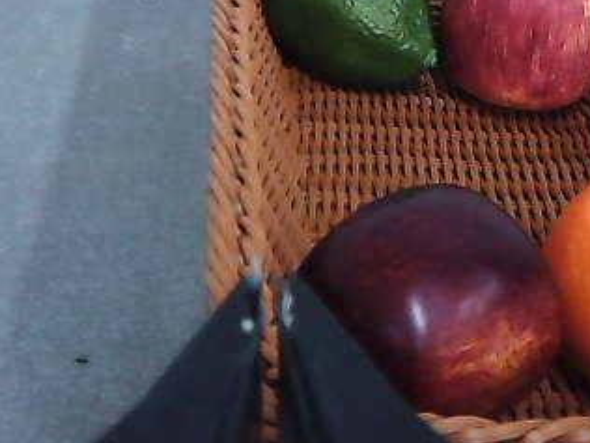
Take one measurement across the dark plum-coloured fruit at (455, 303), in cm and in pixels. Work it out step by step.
True size: about 5.8 cm
Endpoints: (371, 204), (529, 390)
Size in the image = sqrt((529 - 371)^2 + (390 - 204)^2) = 244 px
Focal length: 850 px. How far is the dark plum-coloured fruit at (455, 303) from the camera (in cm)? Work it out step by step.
Depth = focal length * true size / size in the image = 850 * 5.8 / 244 = 20.2 cm
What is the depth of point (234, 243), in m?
0.209
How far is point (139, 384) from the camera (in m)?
0.250
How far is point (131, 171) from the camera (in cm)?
33.3
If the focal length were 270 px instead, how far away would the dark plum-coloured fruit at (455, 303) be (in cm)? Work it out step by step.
Depth = focal length * true size / size in the image = 270 * 5.8 / 244 = 6.4 cm
